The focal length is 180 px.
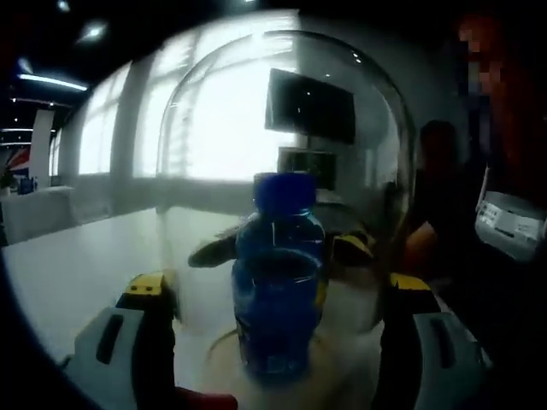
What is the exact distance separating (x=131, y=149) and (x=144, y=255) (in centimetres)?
190.9

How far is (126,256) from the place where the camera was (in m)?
0.34

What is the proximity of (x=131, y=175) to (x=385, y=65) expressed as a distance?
109.75 inches

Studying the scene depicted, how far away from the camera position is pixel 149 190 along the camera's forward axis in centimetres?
152.9

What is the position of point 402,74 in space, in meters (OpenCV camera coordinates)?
(1.080, -1.053, 0.991)

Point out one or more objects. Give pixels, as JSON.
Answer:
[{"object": "white counter", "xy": [76, 272]}, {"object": "clear dome cover", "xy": [286, 171]}]

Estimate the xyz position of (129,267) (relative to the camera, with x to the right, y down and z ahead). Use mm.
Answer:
(-352, 169, 298)

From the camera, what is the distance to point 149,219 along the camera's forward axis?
69.6cm

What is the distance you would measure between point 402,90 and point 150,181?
2482 mm

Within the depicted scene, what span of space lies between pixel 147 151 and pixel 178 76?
2.872 feet

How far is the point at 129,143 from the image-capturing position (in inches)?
60.46

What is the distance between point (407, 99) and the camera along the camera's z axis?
101.6 centimetres

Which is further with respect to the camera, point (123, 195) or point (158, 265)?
point (123, 195)

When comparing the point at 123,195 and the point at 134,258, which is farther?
the point at 123,195

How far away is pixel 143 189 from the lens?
1.54 metres

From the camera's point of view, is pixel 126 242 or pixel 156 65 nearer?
pixel 126 242

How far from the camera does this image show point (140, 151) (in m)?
1.52

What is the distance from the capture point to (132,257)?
0.35 metres
